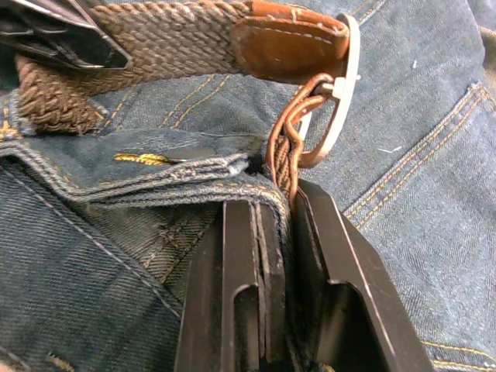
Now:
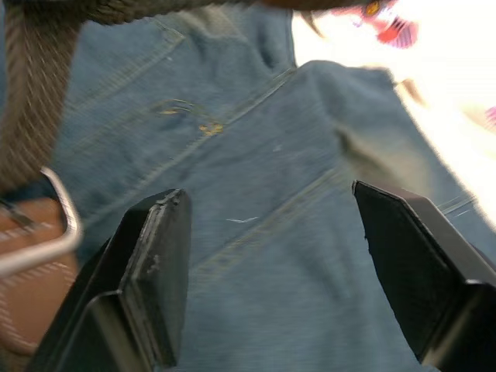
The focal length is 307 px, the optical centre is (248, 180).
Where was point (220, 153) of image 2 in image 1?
hidden
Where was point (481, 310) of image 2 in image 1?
on the gripper
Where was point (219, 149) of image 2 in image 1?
hidden
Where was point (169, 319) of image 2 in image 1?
on the gripper
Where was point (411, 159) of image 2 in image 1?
out of view
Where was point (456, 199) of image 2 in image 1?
out of view
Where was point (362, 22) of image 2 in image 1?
out of view
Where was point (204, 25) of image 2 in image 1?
out of view
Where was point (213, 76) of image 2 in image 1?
out of view
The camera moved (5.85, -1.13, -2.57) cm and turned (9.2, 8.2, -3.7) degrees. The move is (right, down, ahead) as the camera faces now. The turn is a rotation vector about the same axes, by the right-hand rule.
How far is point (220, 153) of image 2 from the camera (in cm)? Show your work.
Same point in image 1: hidden, so can't triangulate
Estimated depth ≈ 22.1 cm
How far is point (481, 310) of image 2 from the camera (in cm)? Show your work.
Same point in image 1: it moves with the camera, so can't triangulate
Estimated depth ≈ 5.7 cm
